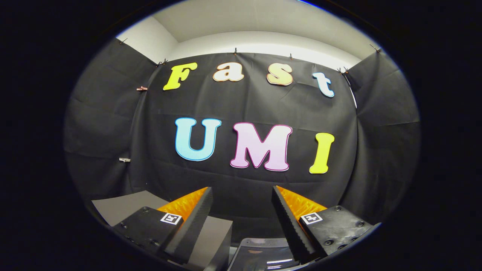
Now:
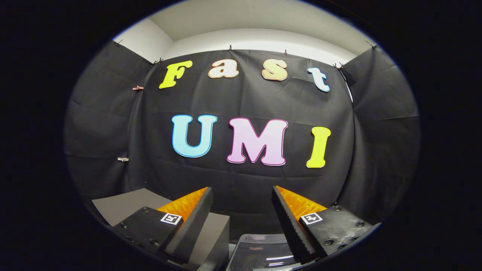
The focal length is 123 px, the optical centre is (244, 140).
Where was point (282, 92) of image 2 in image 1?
[287, 97]
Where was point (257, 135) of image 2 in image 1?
[261, 140]
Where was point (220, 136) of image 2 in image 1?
[223, 140]
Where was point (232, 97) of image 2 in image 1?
[237, 101]
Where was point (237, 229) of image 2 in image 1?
[238, 232]
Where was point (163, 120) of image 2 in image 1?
[167, 122]
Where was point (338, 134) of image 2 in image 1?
[341, 140]
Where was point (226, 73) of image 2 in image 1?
[231, 77]
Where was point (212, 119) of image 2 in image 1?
[217, 123]
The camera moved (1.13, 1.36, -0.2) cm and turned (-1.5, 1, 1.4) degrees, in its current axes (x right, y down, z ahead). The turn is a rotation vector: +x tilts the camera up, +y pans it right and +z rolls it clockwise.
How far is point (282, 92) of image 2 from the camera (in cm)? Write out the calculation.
Match in image 1: (287, 97)
Lens distortion: too large to triangulate
Depth ≈ 76.2 cm
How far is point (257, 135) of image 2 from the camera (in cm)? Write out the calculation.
Match in image 1: (261, 140)
Lens distortion: small
Without the rotation = (261, 140) rotated by (1.5, -1, -1.4) degrees = (259, 136)
Parallax in x = 259 − 257 = 2 px, too small to triangulate
Depth ≈ 75.9 cm
